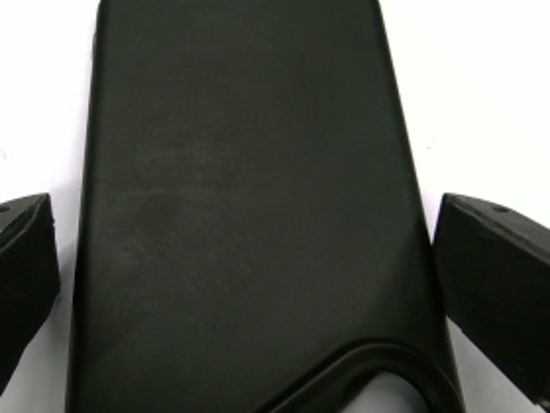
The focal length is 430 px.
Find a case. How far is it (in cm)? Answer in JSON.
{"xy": [246, 235], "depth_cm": 8.7}
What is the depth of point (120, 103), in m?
0.10
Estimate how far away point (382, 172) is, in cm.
9.3
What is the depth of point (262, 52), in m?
0.10
